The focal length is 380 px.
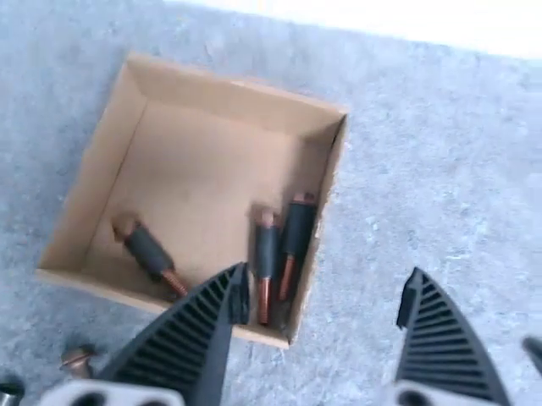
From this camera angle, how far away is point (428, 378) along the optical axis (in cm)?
8.6

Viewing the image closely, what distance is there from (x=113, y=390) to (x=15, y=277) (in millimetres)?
249

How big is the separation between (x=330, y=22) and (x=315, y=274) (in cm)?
21.0

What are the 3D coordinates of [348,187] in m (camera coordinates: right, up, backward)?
(0.051, 0.012, -0.289)

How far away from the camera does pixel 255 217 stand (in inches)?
11.00

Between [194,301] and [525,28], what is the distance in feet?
1.08

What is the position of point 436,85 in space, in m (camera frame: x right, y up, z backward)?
(0.126, 0.096, -0.311)

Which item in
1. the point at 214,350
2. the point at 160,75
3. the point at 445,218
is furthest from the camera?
the point at 445,218

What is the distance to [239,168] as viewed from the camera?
28.9 cm

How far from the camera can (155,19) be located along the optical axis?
1.056 ft

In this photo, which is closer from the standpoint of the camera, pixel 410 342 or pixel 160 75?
pixel 410 342

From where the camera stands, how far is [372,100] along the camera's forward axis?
30.7 cm

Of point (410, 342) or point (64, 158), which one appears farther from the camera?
point (64, 158)

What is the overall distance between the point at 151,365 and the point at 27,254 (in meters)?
0.25

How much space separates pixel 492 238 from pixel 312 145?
0.15 m

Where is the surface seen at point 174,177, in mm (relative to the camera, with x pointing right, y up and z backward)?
(-80, 20, -286)

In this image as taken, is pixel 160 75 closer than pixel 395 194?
Yes

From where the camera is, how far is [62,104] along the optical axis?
0.988ft

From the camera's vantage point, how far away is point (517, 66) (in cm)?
31.6

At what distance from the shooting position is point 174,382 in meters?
0.08

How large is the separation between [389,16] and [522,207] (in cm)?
18.0

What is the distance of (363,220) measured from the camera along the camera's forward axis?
28.3cm

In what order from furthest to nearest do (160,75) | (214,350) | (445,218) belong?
(445,218), (160,75), (214,350)
